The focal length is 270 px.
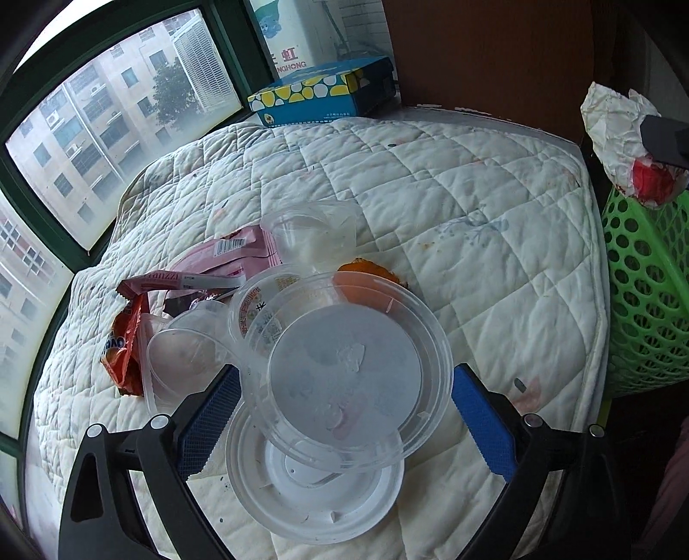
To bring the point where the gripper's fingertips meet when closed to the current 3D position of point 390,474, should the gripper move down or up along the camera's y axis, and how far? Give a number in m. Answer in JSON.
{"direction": "down", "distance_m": 0.058}

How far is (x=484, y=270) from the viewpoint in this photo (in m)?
0.161

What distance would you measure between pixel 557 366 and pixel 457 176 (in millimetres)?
187

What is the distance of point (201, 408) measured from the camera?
7.5 centimetres

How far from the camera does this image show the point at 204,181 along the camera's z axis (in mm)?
362

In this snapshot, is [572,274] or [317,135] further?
[317,135]

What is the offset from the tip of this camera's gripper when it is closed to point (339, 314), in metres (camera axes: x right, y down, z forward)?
(-0.002, -0.023, 0.008)

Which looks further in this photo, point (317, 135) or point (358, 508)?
point (317, 135)

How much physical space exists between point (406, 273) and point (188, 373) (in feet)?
0.529

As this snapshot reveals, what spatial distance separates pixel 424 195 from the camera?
0.701 feet

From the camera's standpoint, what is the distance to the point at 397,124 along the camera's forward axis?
0.992 feet

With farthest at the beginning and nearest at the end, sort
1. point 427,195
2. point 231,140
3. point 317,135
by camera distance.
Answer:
point 231,140
point 317,135
point 427,195

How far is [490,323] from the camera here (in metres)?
0.142

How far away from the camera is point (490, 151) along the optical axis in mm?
231

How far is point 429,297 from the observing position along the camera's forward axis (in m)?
0.163

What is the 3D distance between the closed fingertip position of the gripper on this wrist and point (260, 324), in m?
0.050

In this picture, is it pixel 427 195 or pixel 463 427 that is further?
pixel 427 195

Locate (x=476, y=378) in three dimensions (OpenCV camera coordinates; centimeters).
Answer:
(5.2, 3.4, 9.2)

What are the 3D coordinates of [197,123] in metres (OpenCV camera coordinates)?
(-0.374, -0.433, 0.499)

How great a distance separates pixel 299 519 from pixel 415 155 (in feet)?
1.072

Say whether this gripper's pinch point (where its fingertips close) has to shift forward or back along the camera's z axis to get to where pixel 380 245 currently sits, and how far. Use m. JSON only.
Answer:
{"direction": "forward", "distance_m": 0.065}

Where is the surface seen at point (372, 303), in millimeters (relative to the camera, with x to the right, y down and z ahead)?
(15, 6, 144)

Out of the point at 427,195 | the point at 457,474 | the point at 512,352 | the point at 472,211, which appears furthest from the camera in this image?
the point at 427,195

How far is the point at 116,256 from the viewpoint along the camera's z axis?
0.331m

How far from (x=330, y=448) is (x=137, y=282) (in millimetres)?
167

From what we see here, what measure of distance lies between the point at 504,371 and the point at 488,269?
0.071 metres

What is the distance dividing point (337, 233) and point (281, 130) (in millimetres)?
312
